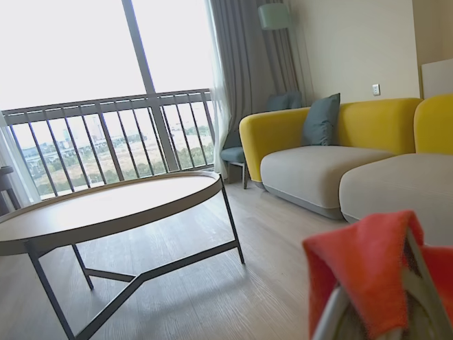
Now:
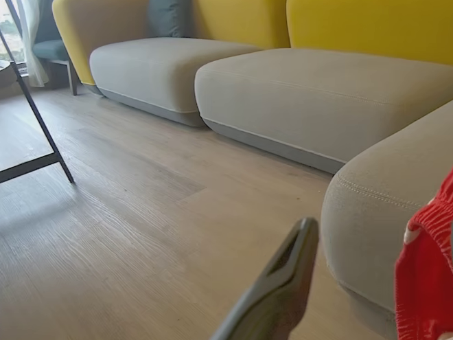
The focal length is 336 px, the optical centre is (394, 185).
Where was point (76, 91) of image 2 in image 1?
[246, 186]
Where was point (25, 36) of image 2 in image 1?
[217, 144]
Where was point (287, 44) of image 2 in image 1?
[413, 150]
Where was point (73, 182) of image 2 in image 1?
[244, 263]
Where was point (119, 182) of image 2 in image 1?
[277, 266]
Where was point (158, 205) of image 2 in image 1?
[307, 290]
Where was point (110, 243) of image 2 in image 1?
[271, 321]
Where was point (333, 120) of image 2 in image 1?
out of view
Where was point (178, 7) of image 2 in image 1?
[328, 123]
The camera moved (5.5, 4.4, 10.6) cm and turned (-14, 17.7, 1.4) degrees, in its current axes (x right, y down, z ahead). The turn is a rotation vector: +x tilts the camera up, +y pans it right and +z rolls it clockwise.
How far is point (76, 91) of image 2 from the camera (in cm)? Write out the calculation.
Same point in image 1: (246, 186)
Lens distortion: too large to triangulate
Depth by eye ≈ 226.9 cm
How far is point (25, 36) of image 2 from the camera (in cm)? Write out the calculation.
Same point in image 1: (217, 144)
Lens distortion: too large to triangulate
Depth by eye ≈ 228.3 cm
